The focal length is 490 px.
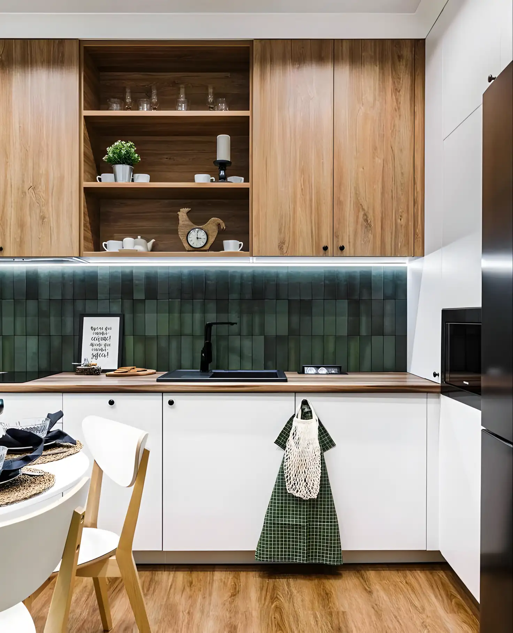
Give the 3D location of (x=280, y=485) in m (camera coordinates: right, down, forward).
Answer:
(0.11, 0.79, 2.28)

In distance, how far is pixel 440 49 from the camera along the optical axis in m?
2.31

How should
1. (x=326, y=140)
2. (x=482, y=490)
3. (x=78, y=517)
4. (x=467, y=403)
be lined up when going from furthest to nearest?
(x=326, y=140), (x=467, y=403), (x=482, y=490), (x=78, y=517)

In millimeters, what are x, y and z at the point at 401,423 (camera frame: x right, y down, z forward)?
(696, 514, 2344)

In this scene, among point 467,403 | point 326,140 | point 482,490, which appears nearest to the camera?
point 482,490

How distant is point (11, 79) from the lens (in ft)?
8.34

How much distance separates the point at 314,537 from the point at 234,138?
2203 millimetres

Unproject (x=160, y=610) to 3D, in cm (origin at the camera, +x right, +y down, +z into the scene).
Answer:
(-39, 121, 200)

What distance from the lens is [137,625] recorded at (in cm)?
163

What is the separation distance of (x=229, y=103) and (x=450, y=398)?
6.73 feet

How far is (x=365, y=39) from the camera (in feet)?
8.30

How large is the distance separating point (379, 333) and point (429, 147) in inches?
42.2

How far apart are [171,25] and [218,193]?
87 centimetres

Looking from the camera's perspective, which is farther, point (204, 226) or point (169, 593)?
point (204, 226)

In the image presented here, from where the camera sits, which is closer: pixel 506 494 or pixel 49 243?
pixel 506 494

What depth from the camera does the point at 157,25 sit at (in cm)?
251

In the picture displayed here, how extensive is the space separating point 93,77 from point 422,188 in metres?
1.93

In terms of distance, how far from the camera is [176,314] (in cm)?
294

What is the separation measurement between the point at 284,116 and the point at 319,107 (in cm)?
19

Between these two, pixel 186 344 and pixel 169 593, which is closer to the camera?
pixel 169 593

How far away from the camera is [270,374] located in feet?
9.11

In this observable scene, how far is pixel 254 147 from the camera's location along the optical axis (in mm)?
2535

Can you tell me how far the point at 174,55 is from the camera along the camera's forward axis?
2689 millimetres
